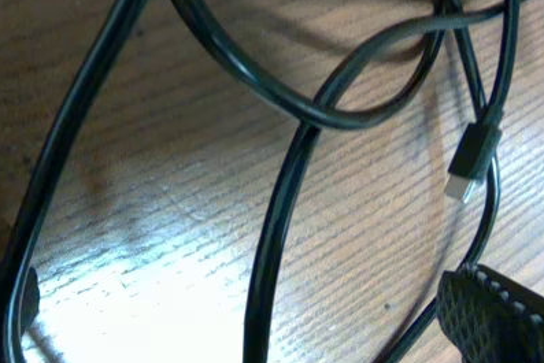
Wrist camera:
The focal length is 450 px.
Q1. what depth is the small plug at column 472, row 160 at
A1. The small plug at column 472, row 160 sits about 14.7 centimeters away.

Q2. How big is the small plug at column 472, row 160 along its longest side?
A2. 2.7 centimeters.

